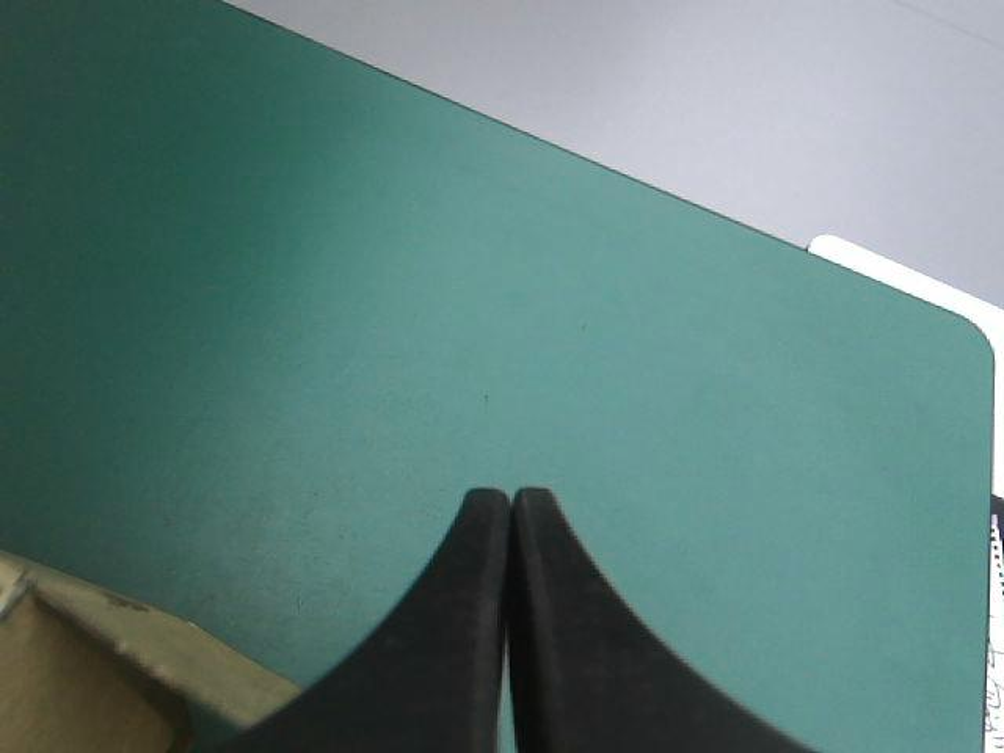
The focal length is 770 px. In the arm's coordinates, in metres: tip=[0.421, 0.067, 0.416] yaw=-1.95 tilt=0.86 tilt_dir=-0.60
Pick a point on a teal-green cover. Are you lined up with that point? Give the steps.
Teal-green cover: pixel (311, 301)
Spot straight below the gripper: (340, 678)
Offset right in the picture ≈ -0.043 m
Offset up in the picture ≈ 0.220 m
Picture right, in the arm's axes = (cos(yaw), sin(yaw)) = (cos(-1.95), sin(-1.95)) = (-0.370, -0.929)
Picture up, in the arm's axes = (-sin(yaw), cos(yaw)) = (0.929, -0.370)
Move = offset right * picture right + offset up * picture up = -0.043 * (-0.370, -0.929) + 0.220 * (0.929, -0.370) = (0.220, -0.041) m
Goal = tip + move = (0.421, 0.067) + (0.220, -0.041) = (0.641, 0.026) m
Distance to move = sqrt(0.220^2 + (-0.041)^2) = 0.224 m
Lined up (within 0.02 m)? 0.224 >= 0.02, so no
